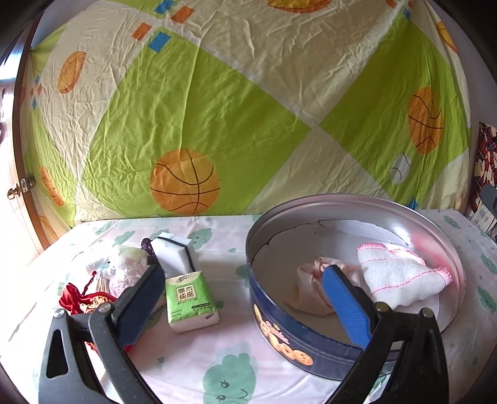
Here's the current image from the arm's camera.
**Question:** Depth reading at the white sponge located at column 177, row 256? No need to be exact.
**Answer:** roughly 22 centimeters

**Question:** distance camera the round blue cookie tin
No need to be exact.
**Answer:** roughly 29 centimeters

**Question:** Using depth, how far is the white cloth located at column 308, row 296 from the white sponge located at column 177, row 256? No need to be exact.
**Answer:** roughly 15 centimeters

